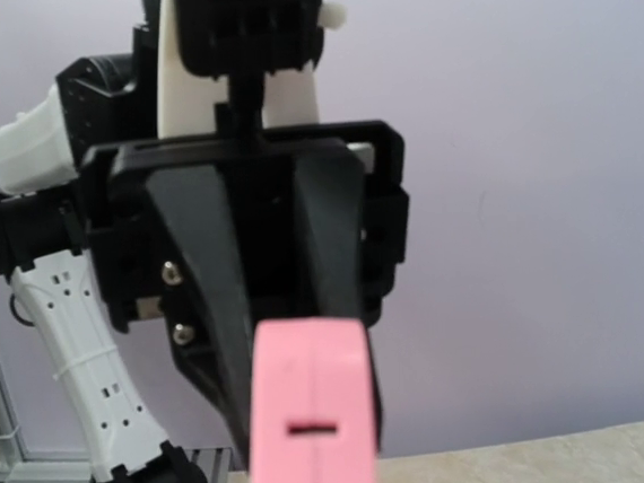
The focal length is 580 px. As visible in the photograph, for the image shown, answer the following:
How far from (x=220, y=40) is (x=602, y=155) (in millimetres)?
615

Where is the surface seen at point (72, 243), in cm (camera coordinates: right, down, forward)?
(-21.4, 0.1, 47.0)

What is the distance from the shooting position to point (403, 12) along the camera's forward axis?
0.584 metres

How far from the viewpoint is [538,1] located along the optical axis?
0.586 metres

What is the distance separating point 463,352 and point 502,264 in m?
0.119

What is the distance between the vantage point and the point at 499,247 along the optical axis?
0.660 m

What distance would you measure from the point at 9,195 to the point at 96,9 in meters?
0.251

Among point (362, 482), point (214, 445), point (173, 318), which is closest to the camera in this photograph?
point (362, 482)

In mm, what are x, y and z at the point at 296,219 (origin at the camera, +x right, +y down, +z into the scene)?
(-7, -6, 149)

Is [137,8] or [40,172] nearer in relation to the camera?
[40,172]

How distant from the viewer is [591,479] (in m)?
0.593

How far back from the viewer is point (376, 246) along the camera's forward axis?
0.639 ft

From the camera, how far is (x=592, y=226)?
65.8 cm

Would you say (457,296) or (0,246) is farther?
(457,296)

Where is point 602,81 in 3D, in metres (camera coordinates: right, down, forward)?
(0.322, -0.183, 0.613)

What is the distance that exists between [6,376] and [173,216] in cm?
67.8

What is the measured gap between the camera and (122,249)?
160 mm

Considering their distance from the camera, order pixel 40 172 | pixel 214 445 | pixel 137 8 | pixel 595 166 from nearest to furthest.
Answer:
pixel 40 172
pixel 137 8
pixel 595 166
pixel 214 445

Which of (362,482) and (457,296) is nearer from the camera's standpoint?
(362,482)

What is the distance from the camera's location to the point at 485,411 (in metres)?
0.717

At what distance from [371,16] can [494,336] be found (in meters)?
0.402

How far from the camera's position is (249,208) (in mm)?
157

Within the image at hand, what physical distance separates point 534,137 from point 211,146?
0.541m
